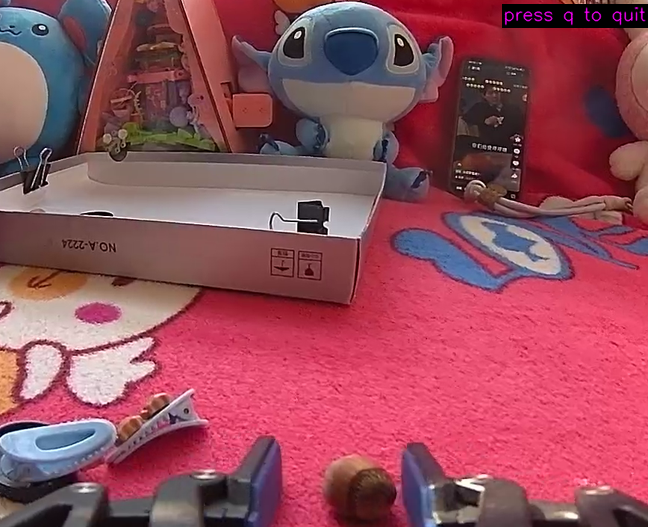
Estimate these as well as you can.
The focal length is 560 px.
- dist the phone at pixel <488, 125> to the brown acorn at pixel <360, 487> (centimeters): 48.4
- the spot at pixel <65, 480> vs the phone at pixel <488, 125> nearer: spot at pixel <65, 480>
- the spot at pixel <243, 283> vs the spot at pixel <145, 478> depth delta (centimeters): 12.5
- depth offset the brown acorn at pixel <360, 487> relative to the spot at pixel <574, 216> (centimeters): -33.3
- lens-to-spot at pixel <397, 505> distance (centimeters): 15.2
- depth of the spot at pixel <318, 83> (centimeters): 47.7
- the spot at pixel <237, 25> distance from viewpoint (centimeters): 56.7
